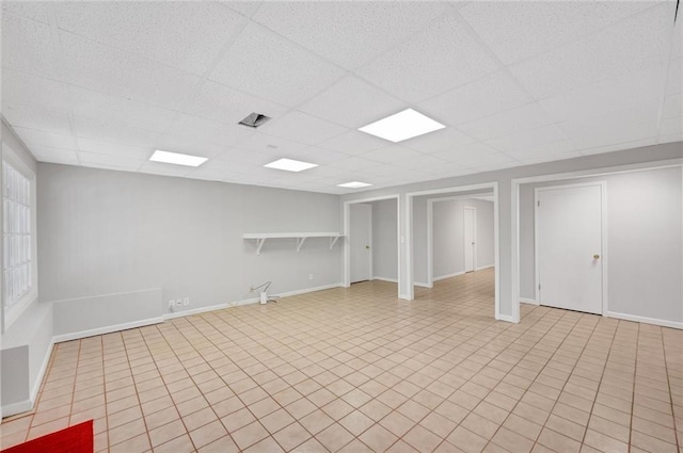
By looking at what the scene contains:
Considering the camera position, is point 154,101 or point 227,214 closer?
point 154,101

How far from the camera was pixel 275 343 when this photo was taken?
3.71m

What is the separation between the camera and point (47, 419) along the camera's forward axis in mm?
2258

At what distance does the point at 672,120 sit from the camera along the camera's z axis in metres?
2.59

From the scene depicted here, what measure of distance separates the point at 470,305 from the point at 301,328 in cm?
330

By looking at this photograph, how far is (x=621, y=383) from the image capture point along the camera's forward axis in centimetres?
270

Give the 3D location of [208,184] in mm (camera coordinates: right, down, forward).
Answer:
(-2470, -774, 5320)

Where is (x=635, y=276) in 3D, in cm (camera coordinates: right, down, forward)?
(451, 77, 439)

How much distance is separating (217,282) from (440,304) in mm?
4301

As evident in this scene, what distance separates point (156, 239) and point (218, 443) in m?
3.79

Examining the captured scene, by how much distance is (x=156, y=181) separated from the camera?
4.75 metres

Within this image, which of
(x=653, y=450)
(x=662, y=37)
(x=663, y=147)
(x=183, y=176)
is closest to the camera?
(x=662, y=37)

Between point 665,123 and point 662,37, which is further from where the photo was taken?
point 665,123

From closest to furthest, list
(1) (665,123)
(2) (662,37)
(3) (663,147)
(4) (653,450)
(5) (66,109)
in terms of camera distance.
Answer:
(2) (662,37)
(4) (653,450)
(5) (66,109)
(1) (665,123)
(3) (663,147)

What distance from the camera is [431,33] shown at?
1.41m

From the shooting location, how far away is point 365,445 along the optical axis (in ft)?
6.32

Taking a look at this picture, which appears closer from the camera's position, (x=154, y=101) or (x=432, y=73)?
(x=432, y=73)

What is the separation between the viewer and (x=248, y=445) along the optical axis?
1943 millimetres

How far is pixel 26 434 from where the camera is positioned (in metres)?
2.08

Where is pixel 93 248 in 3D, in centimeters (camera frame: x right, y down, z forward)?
(-362, 33, 418)

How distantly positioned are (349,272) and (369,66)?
6.30m

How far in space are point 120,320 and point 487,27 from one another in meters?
5.44

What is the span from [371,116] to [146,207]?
13.6ft
